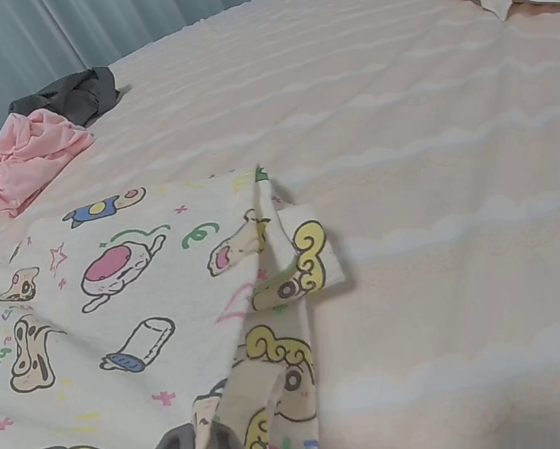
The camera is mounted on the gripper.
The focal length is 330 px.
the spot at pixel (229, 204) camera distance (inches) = 7
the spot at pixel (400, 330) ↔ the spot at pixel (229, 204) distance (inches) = 4
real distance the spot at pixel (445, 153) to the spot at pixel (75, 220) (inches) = 10
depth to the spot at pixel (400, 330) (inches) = 6
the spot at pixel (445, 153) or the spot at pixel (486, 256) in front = spot at pixel (486, 256)
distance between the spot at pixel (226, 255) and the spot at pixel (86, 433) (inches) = 4
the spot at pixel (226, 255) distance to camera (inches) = 6
